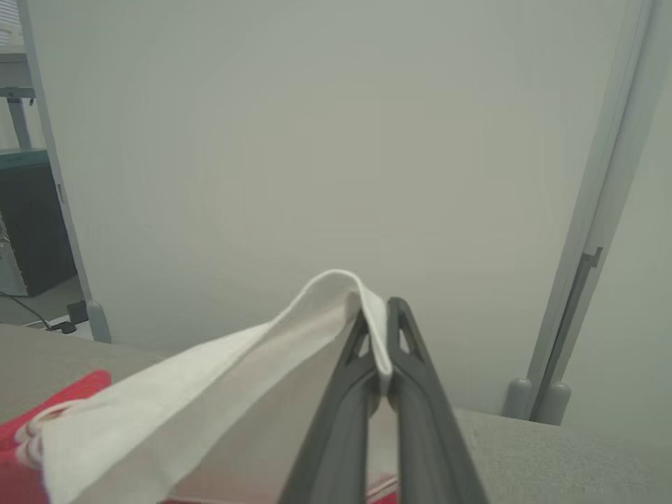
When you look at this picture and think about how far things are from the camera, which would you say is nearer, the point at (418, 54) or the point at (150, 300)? the point at (418, 54)
